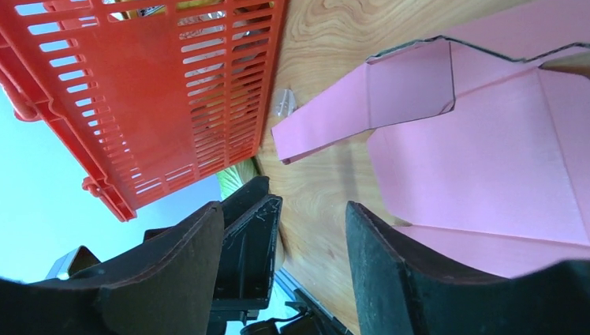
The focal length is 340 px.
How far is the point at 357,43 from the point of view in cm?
25.1

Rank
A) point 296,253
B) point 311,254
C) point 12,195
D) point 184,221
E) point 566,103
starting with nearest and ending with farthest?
point 184,221
point 566,103
point 311,254
point 296,253
point 12,195

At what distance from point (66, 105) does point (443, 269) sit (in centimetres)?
30.8

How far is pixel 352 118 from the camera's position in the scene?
124 millimetres

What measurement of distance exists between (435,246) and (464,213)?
0.045 m

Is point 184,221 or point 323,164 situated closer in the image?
point 184,221

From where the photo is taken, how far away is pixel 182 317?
91mm

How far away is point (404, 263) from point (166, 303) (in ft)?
0.187

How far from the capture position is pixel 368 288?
0.104 meters

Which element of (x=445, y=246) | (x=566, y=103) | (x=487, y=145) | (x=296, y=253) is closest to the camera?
(x=566, y=103)

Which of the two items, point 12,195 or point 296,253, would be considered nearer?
point 296,253

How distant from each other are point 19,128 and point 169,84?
20.07 inches

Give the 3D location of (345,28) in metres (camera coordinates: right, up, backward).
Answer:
(0.039, 0.106, -0.260)

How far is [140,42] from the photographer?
26.8 cm

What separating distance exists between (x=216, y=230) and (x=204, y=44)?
230 mm

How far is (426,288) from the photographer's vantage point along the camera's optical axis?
0.204 feet

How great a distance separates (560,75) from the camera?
13.9 cm

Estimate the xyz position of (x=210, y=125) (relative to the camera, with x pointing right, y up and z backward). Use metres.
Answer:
(-0.108, 0.053, -0.426)

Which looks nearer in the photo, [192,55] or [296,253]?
[192,55]

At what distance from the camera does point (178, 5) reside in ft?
0.864

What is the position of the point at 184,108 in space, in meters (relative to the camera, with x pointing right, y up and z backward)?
(-0.122, 0.065, -0.371)

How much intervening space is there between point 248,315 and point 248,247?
55mm

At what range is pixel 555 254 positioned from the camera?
163mm
